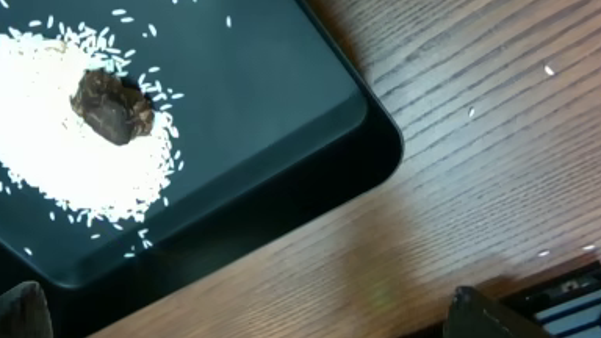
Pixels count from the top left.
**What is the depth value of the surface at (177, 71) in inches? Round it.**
From the viewpoint of this photo, the surface at (177, 71) is 10 in away.

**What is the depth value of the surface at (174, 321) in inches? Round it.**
From the viewpoint of this photo, the surface at (174, 321) is 15 in away.

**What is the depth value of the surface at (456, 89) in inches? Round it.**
From the viewpoint of this photo, the surface at (456, 89) is 11 in away.

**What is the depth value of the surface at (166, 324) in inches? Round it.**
From the viewpoint of this photo, the surface at (166, 324) is 15 in away.

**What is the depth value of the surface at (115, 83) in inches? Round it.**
From the viewpoint of this photo, the surface at (115, 83) is 10 in away.

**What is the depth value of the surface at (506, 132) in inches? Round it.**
From the viewpoint of this photo, the surface at (506, 132) is 11 in away.

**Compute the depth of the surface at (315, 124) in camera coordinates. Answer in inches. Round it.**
From the lens, the surface at (315, 124) is about 11 in away.

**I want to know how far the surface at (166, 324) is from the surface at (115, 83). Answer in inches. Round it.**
Measured point to point, the surface at (166, 324) and the surface at (115, 83) are 8 in apart.

